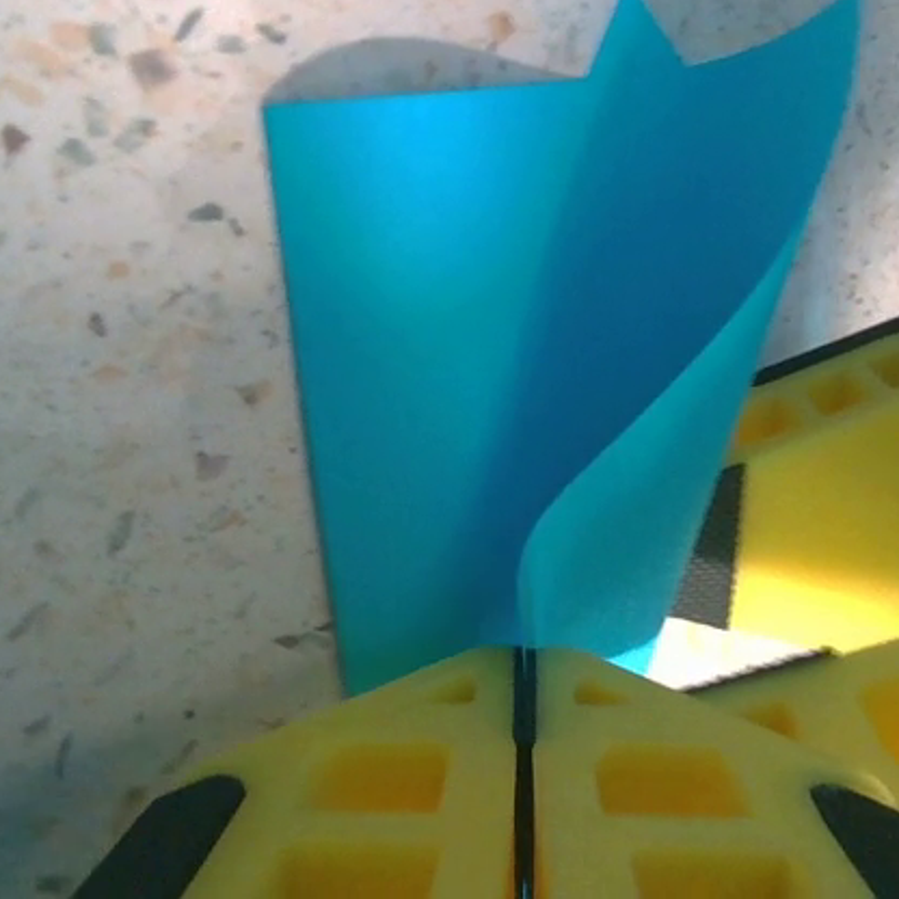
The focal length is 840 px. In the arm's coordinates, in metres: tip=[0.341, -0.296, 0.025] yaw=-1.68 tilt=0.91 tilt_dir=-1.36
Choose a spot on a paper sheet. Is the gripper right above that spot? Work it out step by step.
Paper sheet: pixel (452, 316)
Spot straight below the gripper: (525, 688)
Gap right in the image: about 0.000 m
Gap up in the image: about 0.040 m
Image right, in the arm's axes = (cos(yaw), sin(yaw)) = (cos(-1.68), sin(-1.68)) = (-0.109, -0.994)
Image up, in the arm's axes = (-sin(yaw), cos(yaw)) = (0.994, -0.109)
Move = gap right * image right + gap up * image up = 0.000 * (-0.109, -0.994) + 0.040 * (0.994, -0.109) = (0.040, -0.004) m
Goal = tip + move = (0.341, -0.296) + (0.040, -0.004) = (0.381, -0.300) m
Length of the move = sqrt(0.040^2 + (-0.004)^2) = 0.040 m
Lined up (within 0.02 m)? 0.040 >= 0.02, so no
